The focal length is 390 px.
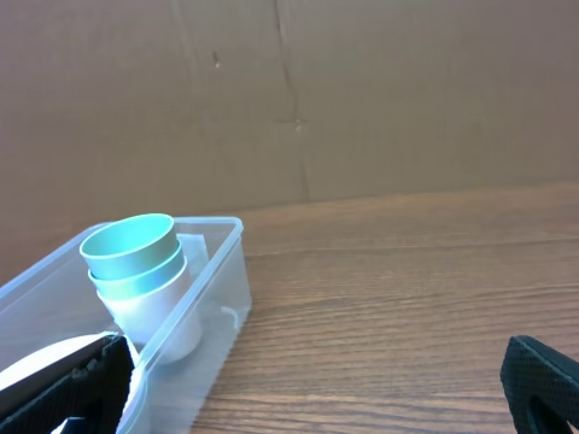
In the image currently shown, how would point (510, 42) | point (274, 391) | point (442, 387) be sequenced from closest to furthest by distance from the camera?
point (442, 387) → point (274, 391) → point (510, 42)

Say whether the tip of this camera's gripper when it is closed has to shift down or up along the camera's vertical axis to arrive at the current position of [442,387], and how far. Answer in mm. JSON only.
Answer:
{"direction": "down", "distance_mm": 95}

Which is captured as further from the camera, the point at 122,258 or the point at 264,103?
the point at 264,103

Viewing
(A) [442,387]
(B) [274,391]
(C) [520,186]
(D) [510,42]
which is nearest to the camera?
(A) [442,387]

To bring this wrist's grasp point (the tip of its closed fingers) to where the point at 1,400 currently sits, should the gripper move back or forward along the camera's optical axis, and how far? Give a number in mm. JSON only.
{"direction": "back", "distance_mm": 28}

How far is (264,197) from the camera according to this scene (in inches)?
25.69

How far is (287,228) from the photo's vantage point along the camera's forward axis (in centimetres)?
57.3

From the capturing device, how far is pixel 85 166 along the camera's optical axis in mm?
684

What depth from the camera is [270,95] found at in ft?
1.883

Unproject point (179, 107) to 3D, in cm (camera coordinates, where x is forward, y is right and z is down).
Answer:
(60.6, -16.7, -16.7)

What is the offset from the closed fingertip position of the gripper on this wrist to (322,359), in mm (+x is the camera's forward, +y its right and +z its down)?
(242, 24, 89)

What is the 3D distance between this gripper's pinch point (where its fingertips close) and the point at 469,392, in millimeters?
244

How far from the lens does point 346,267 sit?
0.458m

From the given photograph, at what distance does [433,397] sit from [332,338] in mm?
103

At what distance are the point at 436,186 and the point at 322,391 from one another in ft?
1.297

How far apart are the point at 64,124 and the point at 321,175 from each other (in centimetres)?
42.6

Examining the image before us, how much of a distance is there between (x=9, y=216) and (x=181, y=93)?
444 mm

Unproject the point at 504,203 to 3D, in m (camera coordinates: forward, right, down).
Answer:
(0.523, 0.298, -0.019)

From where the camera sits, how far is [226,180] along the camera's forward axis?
650mm

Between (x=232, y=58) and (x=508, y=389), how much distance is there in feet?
1.823

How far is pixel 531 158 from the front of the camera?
0.548 meters

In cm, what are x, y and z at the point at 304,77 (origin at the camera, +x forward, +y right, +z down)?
(55.4, 2.2, -19.8)

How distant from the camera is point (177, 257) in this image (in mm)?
332

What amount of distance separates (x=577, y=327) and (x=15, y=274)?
702 mm

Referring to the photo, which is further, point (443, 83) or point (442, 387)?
point (443, 83)

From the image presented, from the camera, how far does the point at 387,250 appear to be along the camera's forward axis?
1.554 ft
